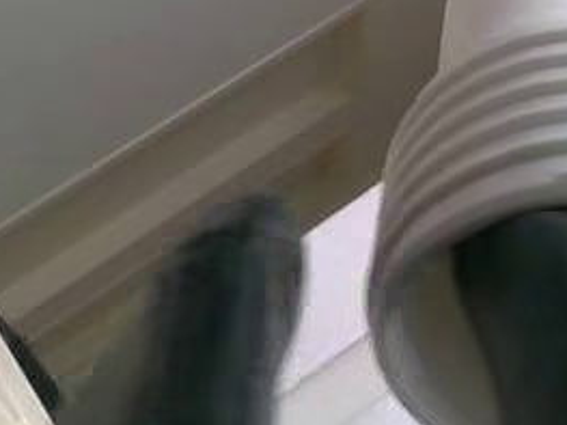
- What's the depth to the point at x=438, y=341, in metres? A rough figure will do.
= 0.10
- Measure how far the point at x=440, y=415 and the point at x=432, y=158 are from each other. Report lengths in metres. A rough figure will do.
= 0.03
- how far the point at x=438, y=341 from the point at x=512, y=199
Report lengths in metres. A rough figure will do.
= 0.02
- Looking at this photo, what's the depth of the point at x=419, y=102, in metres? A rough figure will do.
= 0.10
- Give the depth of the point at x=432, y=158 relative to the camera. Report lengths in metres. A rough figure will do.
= 0.09
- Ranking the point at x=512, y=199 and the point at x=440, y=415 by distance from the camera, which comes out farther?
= point at x=440, y=415
